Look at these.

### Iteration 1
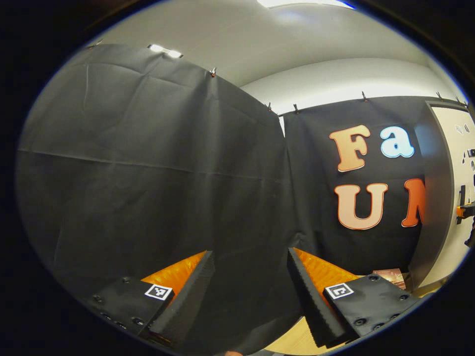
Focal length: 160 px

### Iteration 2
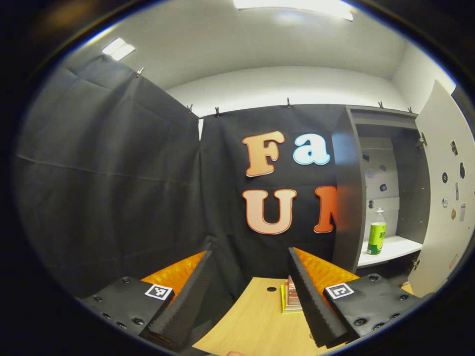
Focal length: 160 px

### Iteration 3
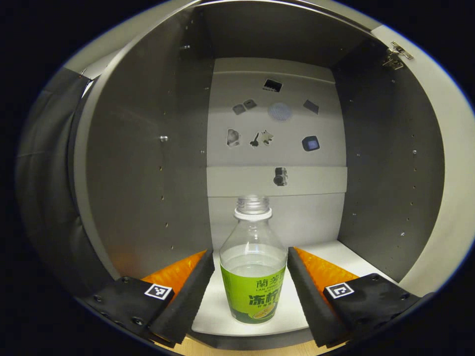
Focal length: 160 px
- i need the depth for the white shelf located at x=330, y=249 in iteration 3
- About 31.8 centimeters.
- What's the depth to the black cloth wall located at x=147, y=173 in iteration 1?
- About 40.4 centimeters.

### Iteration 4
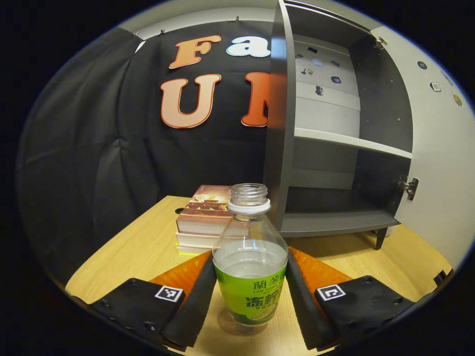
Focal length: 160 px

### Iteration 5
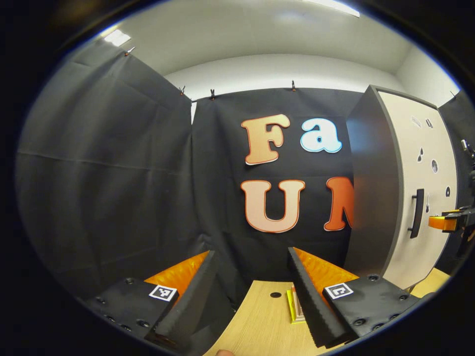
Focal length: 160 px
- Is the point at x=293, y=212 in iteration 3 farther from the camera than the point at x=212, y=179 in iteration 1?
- No.
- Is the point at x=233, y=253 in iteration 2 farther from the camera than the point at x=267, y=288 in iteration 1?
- Yes.
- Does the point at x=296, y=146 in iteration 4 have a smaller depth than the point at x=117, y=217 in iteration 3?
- No.
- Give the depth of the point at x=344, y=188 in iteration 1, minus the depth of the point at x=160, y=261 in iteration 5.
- 26.1 centimeters.
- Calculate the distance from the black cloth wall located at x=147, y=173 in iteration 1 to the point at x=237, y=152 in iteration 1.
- About 41.9 centimeters.
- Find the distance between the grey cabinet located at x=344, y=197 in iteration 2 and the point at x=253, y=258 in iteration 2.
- About 71.6 centimeters.
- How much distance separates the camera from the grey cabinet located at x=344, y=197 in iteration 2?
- About 58.9 centimeters.
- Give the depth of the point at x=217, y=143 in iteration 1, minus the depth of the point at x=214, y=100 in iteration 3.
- 28.2 centimeters.
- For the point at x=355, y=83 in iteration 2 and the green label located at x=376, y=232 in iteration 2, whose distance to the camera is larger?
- The point at x=355, y=83 in iteration 2.
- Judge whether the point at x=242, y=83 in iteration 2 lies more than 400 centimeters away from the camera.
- No.
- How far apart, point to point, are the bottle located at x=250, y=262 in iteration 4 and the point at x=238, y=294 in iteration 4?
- About 3.8 centimeters.
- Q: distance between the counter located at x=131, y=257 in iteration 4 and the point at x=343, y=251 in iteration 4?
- About 60.0 centimeters.
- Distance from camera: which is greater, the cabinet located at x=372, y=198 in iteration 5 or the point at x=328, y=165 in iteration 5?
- The point at x=328, y=165 in iteration 5.
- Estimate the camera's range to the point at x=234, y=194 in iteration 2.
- About 105.1 centimeters.
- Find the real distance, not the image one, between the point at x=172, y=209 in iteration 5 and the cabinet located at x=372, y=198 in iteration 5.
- About 85.9 centimeters.
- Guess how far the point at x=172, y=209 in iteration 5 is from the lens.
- About 73.4 centimeters.
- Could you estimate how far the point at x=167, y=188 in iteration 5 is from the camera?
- About 71.9 centimeters.
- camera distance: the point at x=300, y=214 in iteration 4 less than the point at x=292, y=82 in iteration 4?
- No.
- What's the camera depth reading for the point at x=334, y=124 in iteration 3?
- About 34.3 centimeters.
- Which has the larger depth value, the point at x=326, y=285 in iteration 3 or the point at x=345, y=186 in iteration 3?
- The point at x=345, y=186 in iteration 3.
